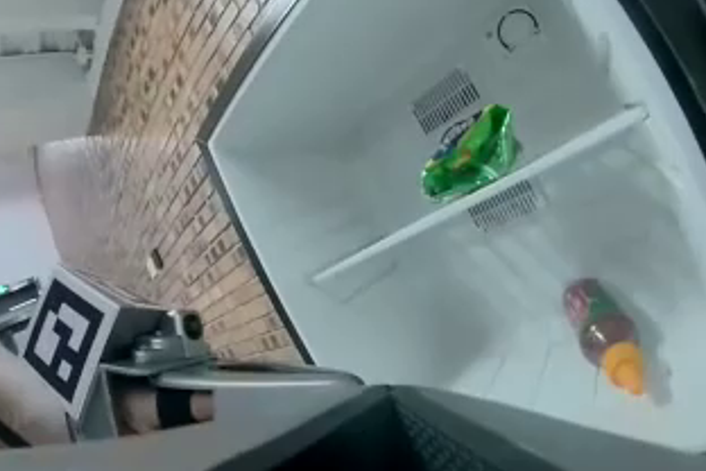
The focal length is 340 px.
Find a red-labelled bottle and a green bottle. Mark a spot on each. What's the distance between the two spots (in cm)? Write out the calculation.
Red-labelled bottle: at (603, 331), depth ≈ 26.0 cm
Green bottle: at (467, 152), depth ≈ 26.1 cm
Offset across the image ≈ 19.6 cm
Depth offset = 26.1 - 26.0 = 0.1 cm
Distance = sqrt(offset across the image^2 + depth offset^2) = sqrt(19.6^2 + 0.1^2) = 19.6 cm
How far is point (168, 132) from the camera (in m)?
1.097
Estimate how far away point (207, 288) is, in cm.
121.4
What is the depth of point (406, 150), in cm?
45.0
